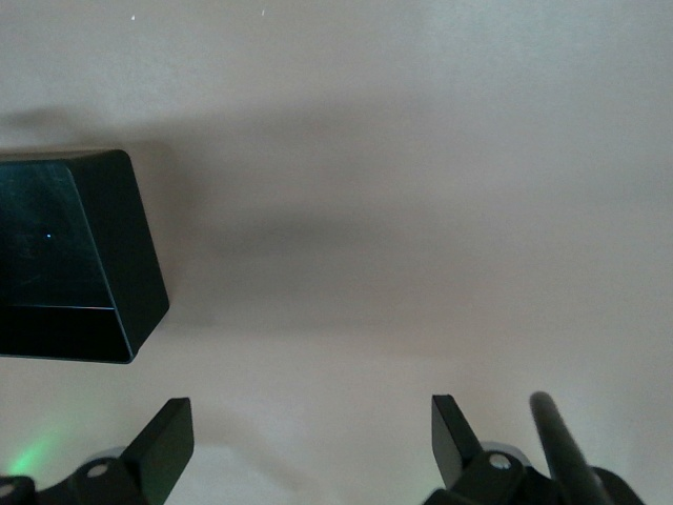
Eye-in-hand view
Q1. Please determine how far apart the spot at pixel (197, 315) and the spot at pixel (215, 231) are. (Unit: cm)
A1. about 13.4 cm

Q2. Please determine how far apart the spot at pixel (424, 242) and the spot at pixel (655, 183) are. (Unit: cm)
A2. about 22.8 cm

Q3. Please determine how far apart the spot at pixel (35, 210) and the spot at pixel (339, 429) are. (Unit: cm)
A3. about 50.7 cm

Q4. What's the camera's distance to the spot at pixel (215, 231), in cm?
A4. about 49.8 cm

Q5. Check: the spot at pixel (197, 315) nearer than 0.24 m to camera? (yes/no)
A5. no

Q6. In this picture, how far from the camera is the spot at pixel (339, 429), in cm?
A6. about 60.5 cm

